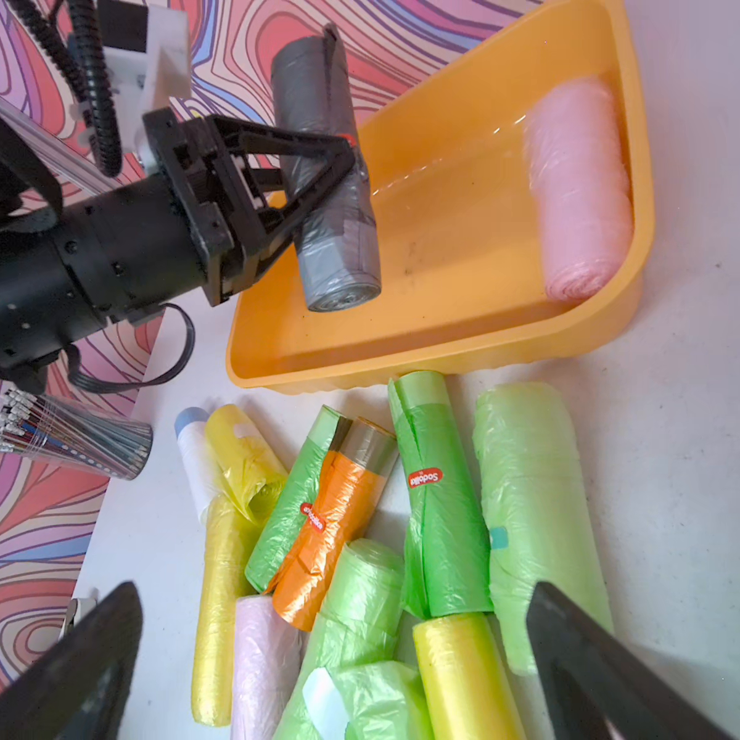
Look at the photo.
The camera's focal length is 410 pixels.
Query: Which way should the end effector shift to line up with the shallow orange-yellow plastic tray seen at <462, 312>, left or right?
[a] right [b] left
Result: [a] right
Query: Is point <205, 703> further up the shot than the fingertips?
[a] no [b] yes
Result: [a] no
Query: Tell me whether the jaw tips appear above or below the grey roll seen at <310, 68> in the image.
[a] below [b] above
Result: [a] below
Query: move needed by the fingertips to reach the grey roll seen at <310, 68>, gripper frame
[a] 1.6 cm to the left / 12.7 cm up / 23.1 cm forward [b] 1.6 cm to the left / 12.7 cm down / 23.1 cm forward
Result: [a] 1.6 cm to the left / 12.7 cm up / 23.1 cm forward
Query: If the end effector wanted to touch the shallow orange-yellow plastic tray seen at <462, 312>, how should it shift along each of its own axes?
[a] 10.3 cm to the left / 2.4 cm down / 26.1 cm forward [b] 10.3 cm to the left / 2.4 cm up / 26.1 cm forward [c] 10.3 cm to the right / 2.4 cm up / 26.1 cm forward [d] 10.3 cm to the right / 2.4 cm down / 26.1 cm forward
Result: [d] 10.3 cm to the right / 2.4 cm down / 26.1 cm forward
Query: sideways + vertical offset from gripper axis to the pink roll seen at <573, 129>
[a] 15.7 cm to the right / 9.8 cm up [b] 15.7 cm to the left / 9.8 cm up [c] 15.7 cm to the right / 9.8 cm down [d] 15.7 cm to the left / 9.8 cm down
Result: [a] 15.7 cm to the right / 9.8 cm up
